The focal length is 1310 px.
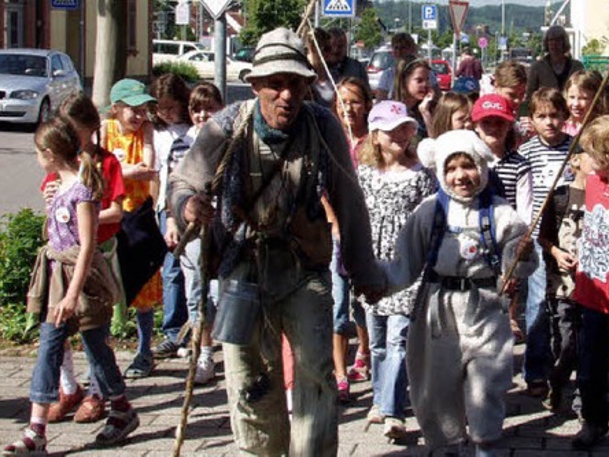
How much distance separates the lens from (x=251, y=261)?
202 inches

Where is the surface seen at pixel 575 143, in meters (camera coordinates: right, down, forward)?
(1.14, -0.36, 5.50)

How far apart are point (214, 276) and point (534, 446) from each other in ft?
6.75

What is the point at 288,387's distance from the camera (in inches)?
229

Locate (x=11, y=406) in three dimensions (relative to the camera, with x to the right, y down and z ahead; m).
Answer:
(-1.60, 0.98, 7.15)

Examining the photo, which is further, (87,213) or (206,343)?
(206,343)

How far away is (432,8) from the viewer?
34831 mm

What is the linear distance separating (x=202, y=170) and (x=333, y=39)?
612 centimetres

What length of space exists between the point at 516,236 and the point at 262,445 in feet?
4.75

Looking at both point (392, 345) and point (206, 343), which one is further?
point (206, 343)

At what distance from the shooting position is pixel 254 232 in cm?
512

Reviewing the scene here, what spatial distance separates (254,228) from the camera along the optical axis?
5.11m

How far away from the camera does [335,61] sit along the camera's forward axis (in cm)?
1080

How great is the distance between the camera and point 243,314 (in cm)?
506

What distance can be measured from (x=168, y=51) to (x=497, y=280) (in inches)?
2710

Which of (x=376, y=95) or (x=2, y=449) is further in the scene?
(x=376, y=95)

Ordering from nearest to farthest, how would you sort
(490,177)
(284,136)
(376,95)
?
(284,136)
(490,177)
(376,95)

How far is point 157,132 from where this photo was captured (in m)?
8.03

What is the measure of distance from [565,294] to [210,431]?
79.1 inches

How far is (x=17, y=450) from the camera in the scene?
20.2ft

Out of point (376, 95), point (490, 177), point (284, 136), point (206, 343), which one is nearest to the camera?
point (284, 136)

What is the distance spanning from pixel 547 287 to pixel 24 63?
21.8 metres

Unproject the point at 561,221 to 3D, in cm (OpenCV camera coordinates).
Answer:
(136, -4, 690)
